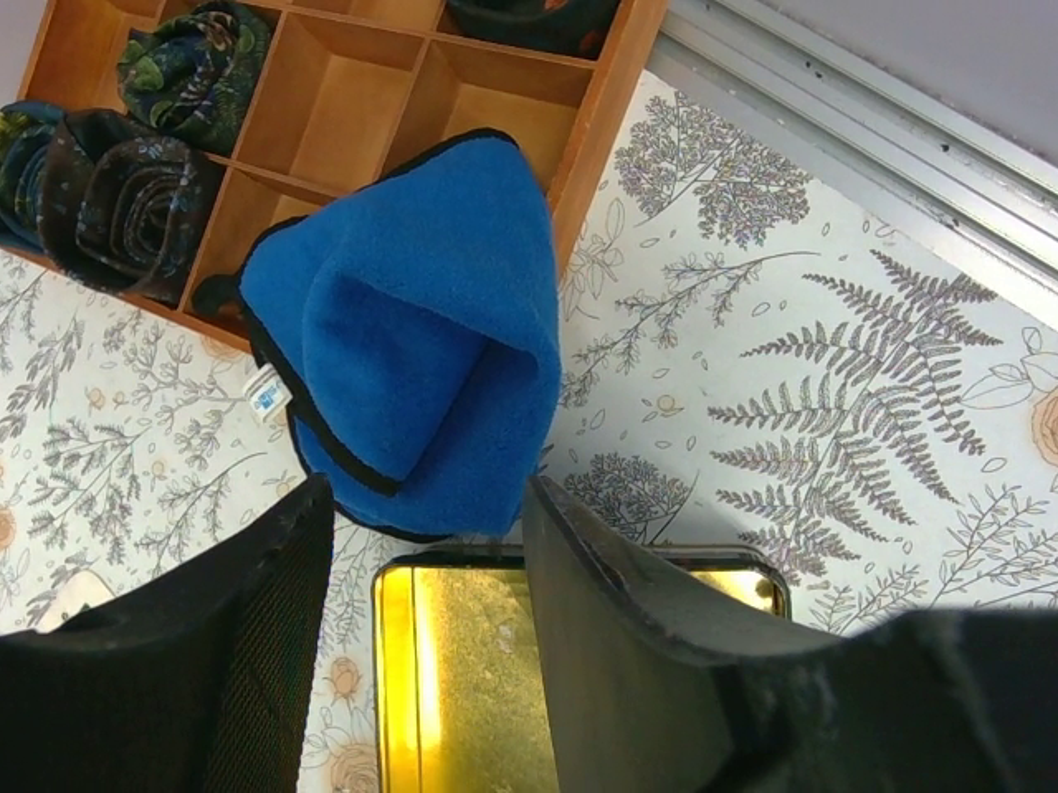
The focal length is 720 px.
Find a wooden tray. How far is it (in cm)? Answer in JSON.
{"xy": [381, 83], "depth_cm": 39.1}
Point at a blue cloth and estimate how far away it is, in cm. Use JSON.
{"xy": [399, 293], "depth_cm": 25.7}
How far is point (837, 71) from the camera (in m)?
0.352
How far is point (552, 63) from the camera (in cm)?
31.2
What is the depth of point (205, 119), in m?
0.360
